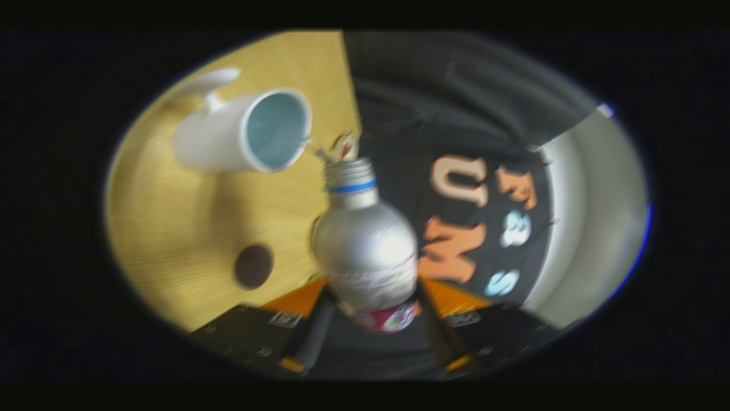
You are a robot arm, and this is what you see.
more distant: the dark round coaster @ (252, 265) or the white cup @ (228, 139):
the dark round coaster
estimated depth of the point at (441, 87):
21.9 inches
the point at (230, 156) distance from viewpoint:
3.1 inches
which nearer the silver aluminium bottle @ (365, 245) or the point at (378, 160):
the silver aluminium bottle @ (365, 245)
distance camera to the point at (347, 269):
3.6 inches
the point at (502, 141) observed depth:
28.1 inches
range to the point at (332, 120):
15.8 inches
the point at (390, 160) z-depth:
31.5 inches
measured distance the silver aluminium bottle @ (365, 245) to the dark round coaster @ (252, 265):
9.8 inches
